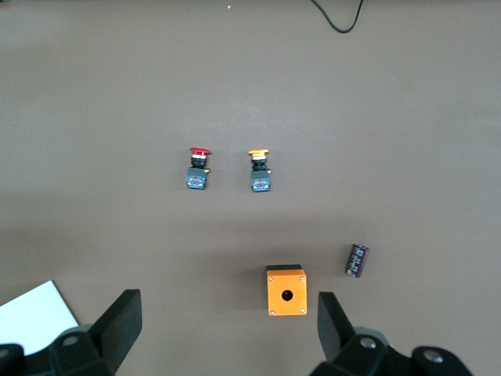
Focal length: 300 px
In the image, to point at the red cap near <197, 150>, up or down for the end effector? up
How far is the red cap near <197, 150> beyond where the jaws currently end, along the gripper axis? Measure in centimeters. 43.3 cm
Is the tool tip left of the red cap near <197, 150>? Write 1 for yes and 0 for no. 0
